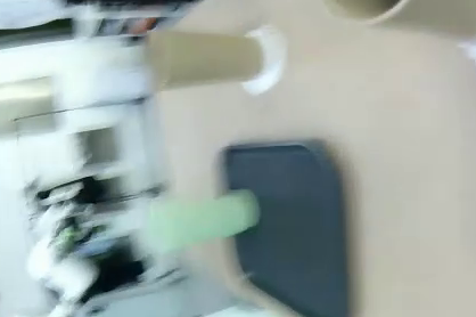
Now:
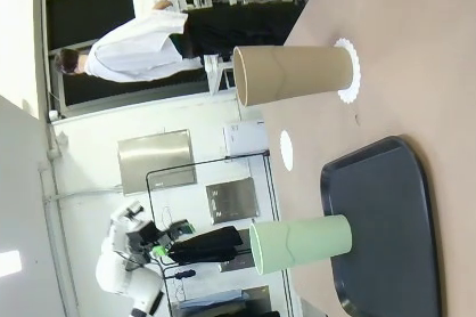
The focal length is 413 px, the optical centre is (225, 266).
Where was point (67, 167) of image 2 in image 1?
out of view
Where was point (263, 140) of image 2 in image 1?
[135, 89]
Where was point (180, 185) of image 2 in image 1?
[46, 132]
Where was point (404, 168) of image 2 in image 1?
[324, 167]
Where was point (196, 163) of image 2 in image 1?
[64, 110]
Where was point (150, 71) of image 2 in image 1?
[25, 19]
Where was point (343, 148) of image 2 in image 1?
[251, 131]
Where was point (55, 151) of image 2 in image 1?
out of view
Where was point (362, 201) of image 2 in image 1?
[269, 186]
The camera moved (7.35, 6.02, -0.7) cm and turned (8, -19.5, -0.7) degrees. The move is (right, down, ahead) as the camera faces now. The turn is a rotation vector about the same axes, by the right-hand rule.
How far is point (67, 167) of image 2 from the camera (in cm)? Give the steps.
Same point in image 1: out of view, so can't triangulate
Estimated depth ≈ 416.4 cm
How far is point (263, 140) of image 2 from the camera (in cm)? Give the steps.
Same point in image 1: (135, 89)
Lens distortion: too large to triangulate
Estimated depth ≈ 412.3 cm
